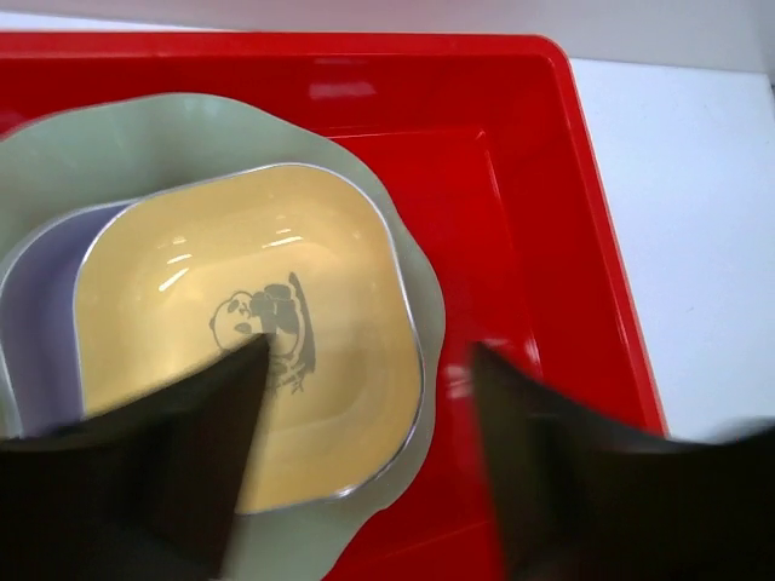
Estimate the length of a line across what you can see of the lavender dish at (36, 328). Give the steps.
Actual size: about 9.2 cm
Opposite edges: (21, 429), (73, 214)
Size in the image = sqrt((73 - 21)^2 + (429 - 214)^2) = 221 px
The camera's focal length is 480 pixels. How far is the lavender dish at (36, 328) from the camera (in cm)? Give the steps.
Depth = focal length * actual size / size in the image = 480 * 9.2 / 221 = 20.0 cm
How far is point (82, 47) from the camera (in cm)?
19.8
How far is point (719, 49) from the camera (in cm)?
38.8
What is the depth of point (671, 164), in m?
0.383
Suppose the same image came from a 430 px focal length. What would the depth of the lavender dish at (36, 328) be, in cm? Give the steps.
Depth = focal length * actual size / size in the image = 430 * 9.2 / 221 = 17.9 cm
